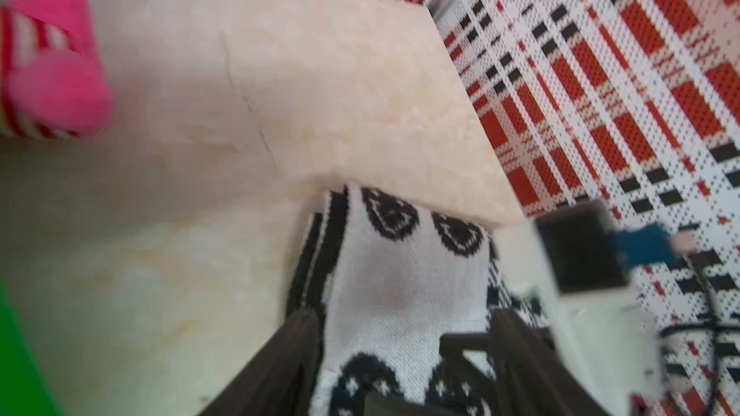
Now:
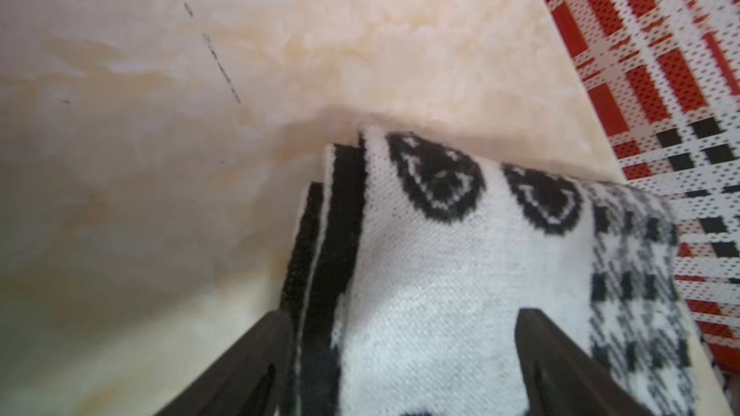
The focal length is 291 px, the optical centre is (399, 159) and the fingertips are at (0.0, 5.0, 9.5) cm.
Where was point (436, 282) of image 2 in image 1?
[385, 275]
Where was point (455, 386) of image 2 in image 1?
[393, 341]
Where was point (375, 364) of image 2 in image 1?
[345, 319]
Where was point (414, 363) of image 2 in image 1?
[368, 323]
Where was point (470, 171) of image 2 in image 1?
[410, 213]
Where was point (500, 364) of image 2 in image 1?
[422, 332]
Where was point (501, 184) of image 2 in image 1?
[429, 222]
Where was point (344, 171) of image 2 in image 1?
[336, 205]
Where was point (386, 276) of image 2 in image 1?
[355, 267]
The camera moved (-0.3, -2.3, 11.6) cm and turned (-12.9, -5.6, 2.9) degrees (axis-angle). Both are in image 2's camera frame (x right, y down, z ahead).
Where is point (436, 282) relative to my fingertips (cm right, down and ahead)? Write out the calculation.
In image 1: (385, 275)
Lens distortion: small
With the camera's turn undone = (385, 275) rotated by (12.9, 5.6, -2.9) degrees = (417, 204)
Disparity in y = 204 − 282 = -78 px
Pixels from centre = 204 − 159 = 45 px
Depth = (focal length × move down − pixels from centre × move ahead) / disparity = (291 × (-2.3) − 45 × 11.6) / (-78) = (-669.3 − 522) / (-78) = -1191.3 / (-78) = 15.3 cm
Right of the camera ≈ 1.9 cm
Down from the camera ≈ 6.0 cm
From the fingertips = (right, down, depth) − fingertips = (1.9, 6.0, 15.3) − (0.0, 5.0, 9.5) = (1.9, 1.0, 5.8) cm
Between the fingers? no
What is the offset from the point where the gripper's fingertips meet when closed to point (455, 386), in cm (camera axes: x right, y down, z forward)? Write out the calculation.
In image 1: (393, 341)
Lens distortion: small
With the camera's turn undone = (393, 341) rotated by (12.9, 5.6, -2.9) degrees = (428, 260)
Disparity in y = 260 − 386 = -126 px
Pixels from centre = 260 − 159 = 101 px
Depth = (focal length × move down − pixels from centre × move ahead) / disparity = (291 × (-2.3) − 101 × 11.6) / (-126) = (-669.3 − 1171.6) / (-126) = -1840.9 / (-126) = 14.6 cm
Right of the camera ≈ 2.8 cm
Down from the camera ≈ 10.7 cm
From the fingertips = (right, down, depth) − fingertips = (2.8, 10.7, 14.6) − (0.0, 5.0, 9.5) = (2.8, 5.7, 5.1) cm
Between the fingers? no
